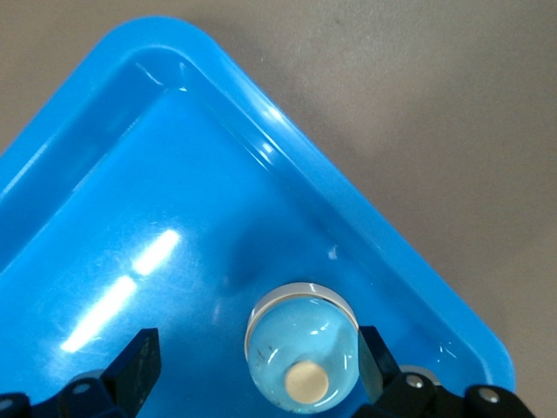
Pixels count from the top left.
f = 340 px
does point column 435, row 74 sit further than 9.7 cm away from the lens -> yes
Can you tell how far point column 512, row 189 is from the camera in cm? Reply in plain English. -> 18.3 cm or so.
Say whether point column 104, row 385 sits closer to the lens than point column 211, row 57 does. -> yes
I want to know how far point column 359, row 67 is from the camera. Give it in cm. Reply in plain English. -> About 17.5 cm from the camera.
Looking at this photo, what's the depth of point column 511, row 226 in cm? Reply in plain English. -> I'd estimate 18.7 cm.
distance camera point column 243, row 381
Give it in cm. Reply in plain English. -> Somewhere near 20.1 cm.
